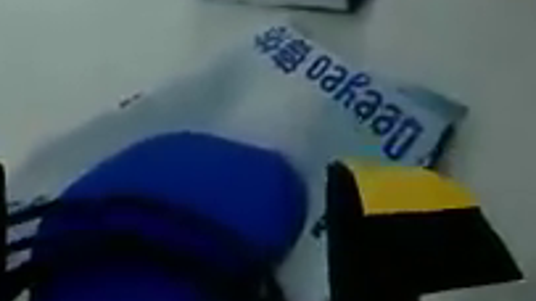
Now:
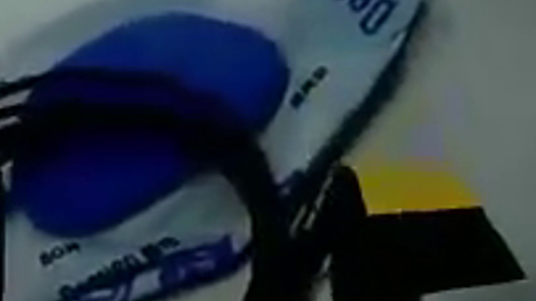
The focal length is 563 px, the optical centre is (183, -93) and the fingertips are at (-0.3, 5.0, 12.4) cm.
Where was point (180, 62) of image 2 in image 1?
[195, 189]
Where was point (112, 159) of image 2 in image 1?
[129, 290]
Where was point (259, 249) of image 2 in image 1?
out of view
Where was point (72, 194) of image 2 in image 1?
out of view
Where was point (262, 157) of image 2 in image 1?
[280, 292]
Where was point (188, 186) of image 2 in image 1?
out of view
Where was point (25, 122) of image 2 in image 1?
[38, 256]
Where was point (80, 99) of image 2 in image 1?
[94, 229]
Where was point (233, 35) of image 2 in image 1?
[250, 158]
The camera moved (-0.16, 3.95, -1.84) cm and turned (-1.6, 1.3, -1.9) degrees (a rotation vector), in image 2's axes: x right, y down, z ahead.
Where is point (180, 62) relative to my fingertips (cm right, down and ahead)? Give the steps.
Match in image 1: (195, 189)
Lens distortion: too large to triangulate
Estimated depth ≈ 21.5 cm
Right of the camera ≈ -0.1 cm
Down from the camera ≈ 6.1 cm
From the fingertips = (right, down, depth) − fingertips = (-0.1, 6.1, 21.5) − (-0.3, 5.0, 12.4) = (0.2, 1.1, 9.1) cm
Would the fingertips close on that exact spot? no
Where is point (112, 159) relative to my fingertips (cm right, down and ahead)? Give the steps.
Match in image 1: (129, 290)
Lens distortion: too large to triangulate
Estimated depth ≈ 18.3 cm
Right of the camera ≈ -2.5 cm
Down from the camera ≈ 8.9 cm
From the fingertips = (right, down, depth) − fingertips = (-2.5, 8.9, 18.3) − (-0.3, 5.0, 12.4) = (-2.2, 3.9, 5.9) cm
Would the fingertips close on that exact spot? no
